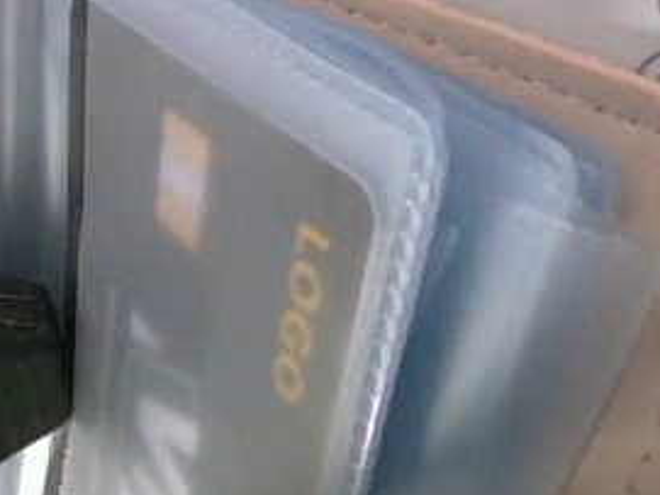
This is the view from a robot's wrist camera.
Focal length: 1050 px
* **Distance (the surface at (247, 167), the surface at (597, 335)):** 35 millimeters
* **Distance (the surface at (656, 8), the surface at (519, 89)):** 11 millimeters
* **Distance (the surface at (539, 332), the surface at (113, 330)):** 55 millimeters
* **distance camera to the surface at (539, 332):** 79 millimeters
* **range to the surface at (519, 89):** 81 millimeters
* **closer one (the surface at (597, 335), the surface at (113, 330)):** The surface at (597, 335)
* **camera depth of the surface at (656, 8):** 74 millimeters
